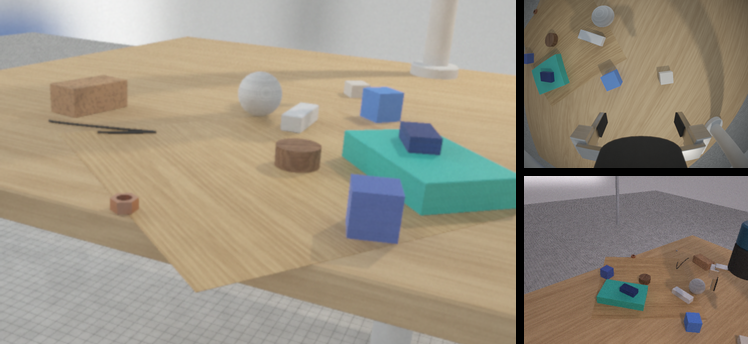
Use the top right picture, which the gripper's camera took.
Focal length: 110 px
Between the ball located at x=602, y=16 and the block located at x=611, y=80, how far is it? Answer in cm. roughly 15.3 centimeters
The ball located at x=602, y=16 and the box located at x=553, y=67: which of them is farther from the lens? The box.
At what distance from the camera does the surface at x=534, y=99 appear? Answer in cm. Close to 32.7 centimeters.
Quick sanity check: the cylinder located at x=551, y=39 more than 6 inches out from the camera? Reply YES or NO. YES
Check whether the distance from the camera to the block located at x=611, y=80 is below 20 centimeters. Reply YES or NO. NO
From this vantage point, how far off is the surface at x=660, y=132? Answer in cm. That's 34.2 centimeters.
